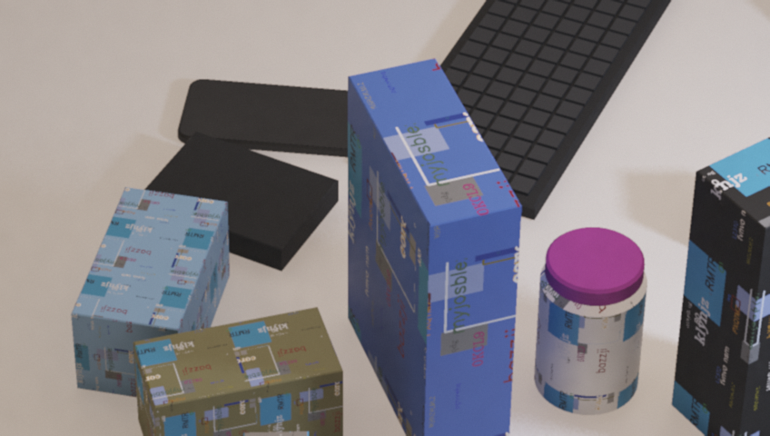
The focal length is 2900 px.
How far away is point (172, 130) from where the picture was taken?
7.188ft

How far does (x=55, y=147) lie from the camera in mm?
2174

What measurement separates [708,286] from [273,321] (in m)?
0.288

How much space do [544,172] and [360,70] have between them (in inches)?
7.61

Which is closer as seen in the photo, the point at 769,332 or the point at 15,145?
the point at 769,332

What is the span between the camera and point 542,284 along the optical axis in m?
1.920

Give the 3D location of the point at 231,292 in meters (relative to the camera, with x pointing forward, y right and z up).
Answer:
(2.056, -0.109, -0.052)

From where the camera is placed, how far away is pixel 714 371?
191.0 cm

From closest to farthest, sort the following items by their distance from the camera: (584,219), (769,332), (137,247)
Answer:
(769,332) < (137,247) < (584,219)

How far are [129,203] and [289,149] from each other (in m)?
0.187

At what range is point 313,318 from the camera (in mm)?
1927

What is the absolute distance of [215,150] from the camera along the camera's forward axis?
2.140m

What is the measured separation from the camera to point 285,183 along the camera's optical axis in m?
2.112

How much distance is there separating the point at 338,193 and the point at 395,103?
0.859 ft

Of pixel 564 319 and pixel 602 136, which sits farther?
pixel 602 136

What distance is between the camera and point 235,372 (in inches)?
74.30

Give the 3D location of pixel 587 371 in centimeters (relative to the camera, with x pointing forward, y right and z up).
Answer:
(193.2, 13.5, -10.2)
